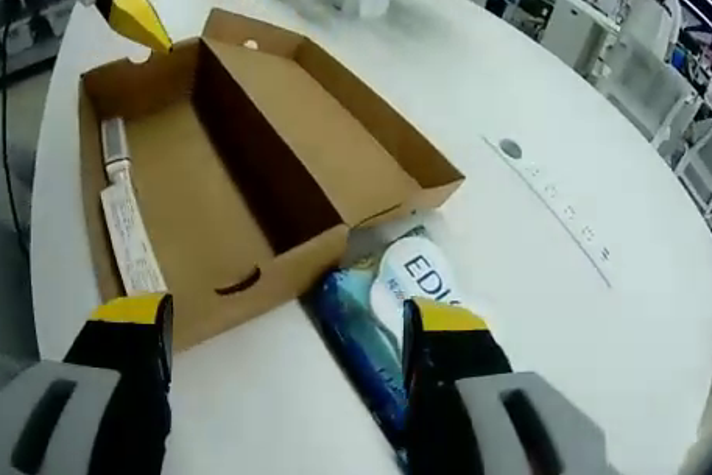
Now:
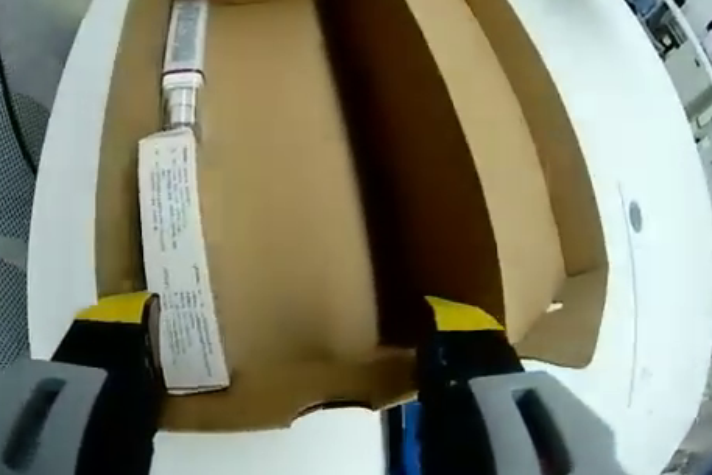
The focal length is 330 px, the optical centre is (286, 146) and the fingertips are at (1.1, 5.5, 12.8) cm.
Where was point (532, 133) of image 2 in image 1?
[368, 129]
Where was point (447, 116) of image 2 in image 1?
[282, 145]
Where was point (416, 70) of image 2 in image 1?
[256, 123]
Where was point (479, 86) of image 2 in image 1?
[309, 117]
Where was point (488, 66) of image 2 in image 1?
[320, 100]
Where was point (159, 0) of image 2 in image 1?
[93, 121]
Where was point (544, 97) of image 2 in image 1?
[369, 103]
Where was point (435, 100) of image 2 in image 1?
[271, 138]
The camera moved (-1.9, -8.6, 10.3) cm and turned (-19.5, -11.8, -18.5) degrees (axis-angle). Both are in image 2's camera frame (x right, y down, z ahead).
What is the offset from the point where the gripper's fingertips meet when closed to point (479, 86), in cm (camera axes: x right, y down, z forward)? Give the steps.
Same point in image 1: (309, 117)
Lens distortion: too large to triangulate
Depth by eye ≈ 17.8 cm
Right of the camera ≈ 12.0 cm
Down from the camera ≈ -3.8 cm
From the fingertips = (right, down, depth) - fingertips = (12.0, -3.8, 17.8) - (1.1, 5.5, 12.8) = (10.9, -9.3, 5.0) cm
Would closing now pinch that exact spot? no
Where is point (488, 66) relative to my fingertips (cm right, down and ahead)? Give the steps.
Same point in image 1: (320, 100)
Lens distortion: too large to triangulate
Depth by eye ≈ 21.4 cm
Right of the camera ≈ 15.5 cm
Down from the camera ≈ -6.2 cm
From the fingertips = (right, down, depth) - fingertips = (15.5, -6.2, 21.4) - (1.1, 5.5, 12.8) = (14.4, -11.7, 8.6) cm
Would closing now pinch that exact spot? no
